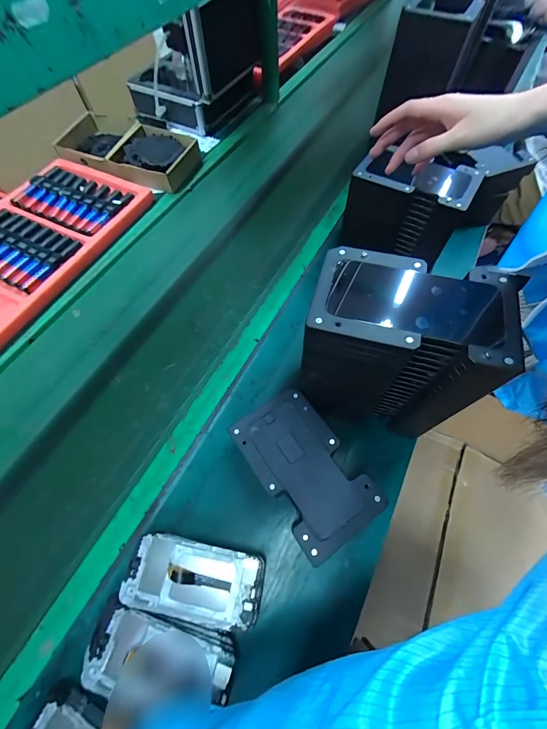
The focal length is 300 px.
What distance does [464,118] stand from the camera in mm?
309

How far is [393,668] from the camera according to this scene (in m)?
0.184

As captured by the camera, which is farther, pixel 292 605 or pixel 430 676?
pixel 292 605

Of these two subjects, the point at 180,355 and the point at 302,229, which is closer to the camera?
the point at 180,355

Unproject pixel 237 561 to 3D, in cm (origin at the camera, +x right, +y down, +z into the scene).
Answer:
(-4.5, 24.3, 36.7)

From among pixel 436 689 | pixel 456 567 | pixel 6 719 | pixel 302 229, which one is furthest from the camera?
pixel 302 229

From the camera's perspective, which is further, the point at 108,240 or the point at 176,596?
the point at 108,240

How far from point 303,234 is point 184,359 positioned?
401 mm

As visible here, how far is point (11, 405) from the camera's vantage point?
19.99 inches

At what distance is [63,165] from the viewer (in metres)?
0.728

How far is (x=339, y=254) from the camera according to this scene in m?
0.322

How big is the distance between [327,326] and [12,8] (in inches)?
10.25

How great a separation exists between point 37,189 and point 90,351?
1.476 feet

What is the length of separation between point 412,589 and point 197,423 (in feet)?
1.473

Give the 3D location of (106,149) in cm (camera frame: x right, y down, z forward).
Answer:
(-42.0, -53.9, 74.4)

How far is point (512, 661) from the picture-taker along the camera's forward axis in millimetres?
144

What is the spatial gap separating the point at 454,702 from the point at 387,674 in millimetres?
45

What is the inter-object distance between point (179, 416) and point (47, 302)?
35.9cm

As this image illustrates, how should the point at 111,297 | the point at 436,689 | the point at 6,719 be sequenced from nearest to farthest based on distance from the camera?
the point at 436,689
the point at 6,719
the point at 111,297

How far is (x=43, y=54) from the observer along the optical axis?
0.159 meters

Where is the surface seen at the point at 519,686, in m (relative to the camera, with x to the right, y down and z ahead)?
(0.112, 0.146, 0.135)

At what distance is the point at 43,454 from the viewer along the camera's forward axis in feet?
1.535

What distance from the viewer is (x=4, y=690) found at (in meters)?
0.343
